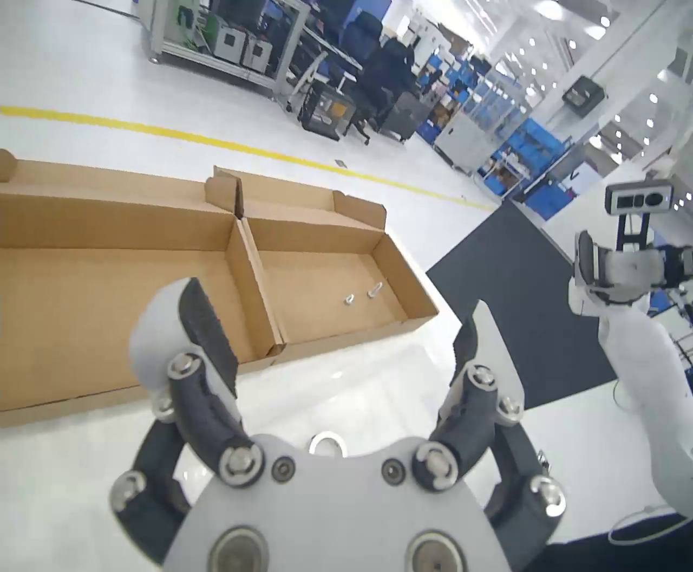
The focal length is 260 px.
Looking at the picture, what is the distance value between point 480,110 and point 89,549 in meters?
6.644

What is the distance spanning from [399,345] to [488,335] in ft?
1.289

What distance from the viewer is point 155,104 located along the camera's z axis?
66.45 inches

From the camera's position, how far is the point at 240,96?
93.08 inches

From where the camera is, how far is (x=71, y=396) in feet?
0.734

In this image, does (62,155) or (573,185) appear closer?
(62,155)

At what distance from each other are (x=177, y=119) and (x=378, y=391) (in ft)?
7.220

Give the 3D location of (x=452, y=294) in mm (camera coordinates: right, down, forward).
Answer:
(536, 26, 1203)

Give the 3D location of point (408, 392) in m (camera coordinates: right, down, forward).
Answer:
(0.117, 0.170, 0.425)

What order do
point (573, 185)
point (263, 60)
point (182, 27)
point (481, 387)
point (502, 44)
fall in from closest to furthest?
point (481, 387), point (182, 27), point (263, 60), point (502, 44), point (573, 185)

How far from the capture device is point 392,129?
4035 millimetres

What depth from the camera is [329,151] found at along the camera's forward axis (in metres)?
2.671

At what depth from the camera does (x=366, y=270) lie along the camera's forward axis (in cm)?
55.9

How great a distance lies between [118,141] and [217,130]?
719mm

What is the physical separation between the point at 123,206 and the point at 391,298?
0.459 metres

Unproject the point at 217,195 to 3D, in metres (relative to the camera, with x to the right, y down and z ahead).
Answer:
(-0.213, -0.166, 0.453)

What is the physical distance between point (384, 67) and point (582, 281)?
3.593m

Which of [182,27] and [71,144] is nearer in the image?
[71,144]

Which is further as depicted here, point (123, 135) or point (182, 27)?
point (182, 27)

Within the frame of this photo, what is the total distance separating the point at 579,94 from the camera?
4265mm

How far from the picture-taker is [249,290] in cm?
34.0

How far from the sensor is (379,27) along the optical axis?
9.193 ft

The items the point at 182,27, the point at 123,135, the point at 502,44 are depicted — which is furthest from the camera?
the point at 502,44
